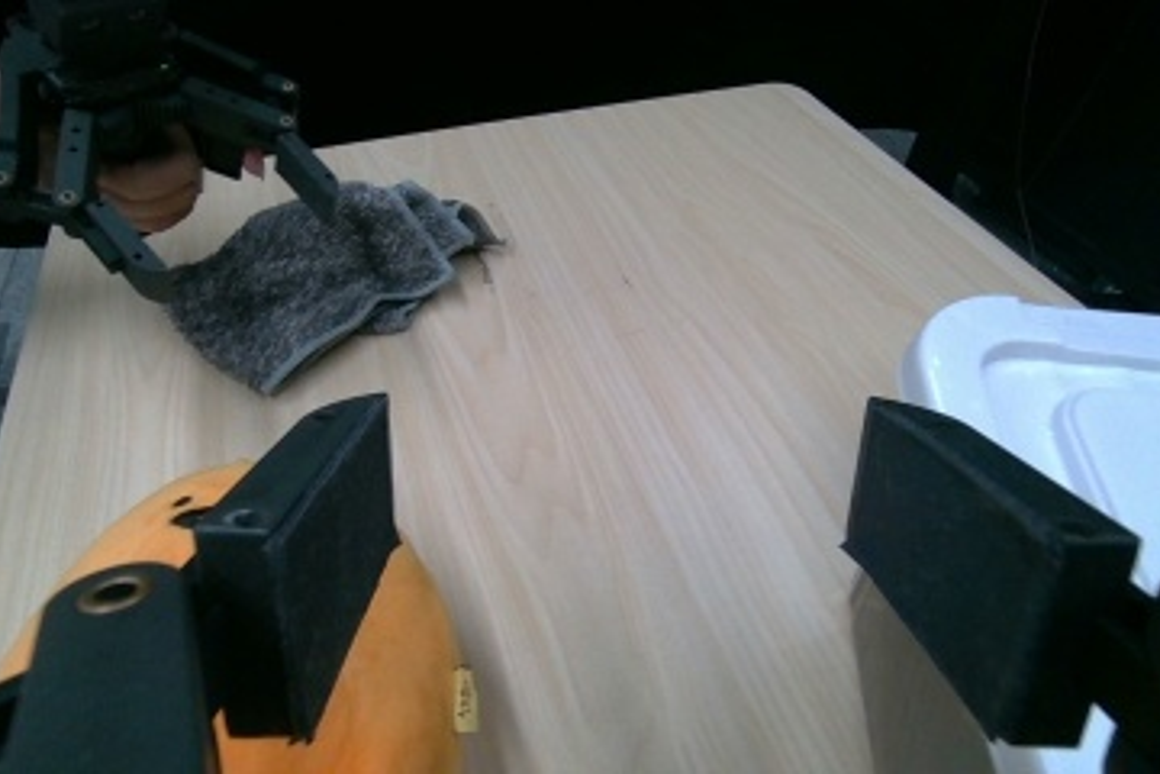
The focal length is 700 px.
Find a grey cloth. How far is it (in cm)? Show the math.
Pixel: (310, 282)
Edges: (189, 340), (467, 204)
Size in pixels = √((467 − 189)² + (340 − 204)²) = 309 px
Actual size ≈ 17.1 cm
Depth = focal length × actual size / size in pixels = 700 × 17.1 / 309 = 38.7 cm
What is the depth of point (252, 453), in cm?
34.1
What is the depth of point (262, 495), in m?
0.071
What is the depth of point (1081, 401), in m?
0.192
